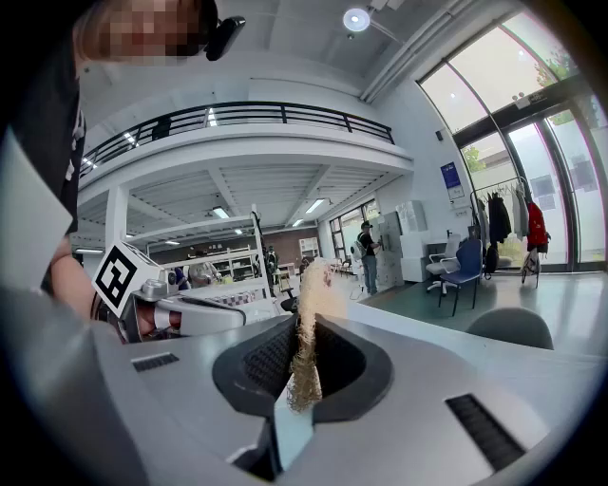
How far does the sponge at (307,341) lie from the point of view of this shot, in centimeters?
8.4 centimeters.
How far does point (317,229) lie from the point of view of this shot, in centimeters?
550.6 centimeters.
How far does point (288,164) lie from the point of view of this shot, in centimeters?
240.1 centimeters.
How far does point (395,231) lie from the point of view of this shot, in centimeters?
302.1 centimeters.
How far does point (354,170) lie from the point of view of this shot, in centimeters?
301.1 centimeters.
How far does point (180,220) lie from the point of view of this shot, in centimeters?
342.0 centimeters.
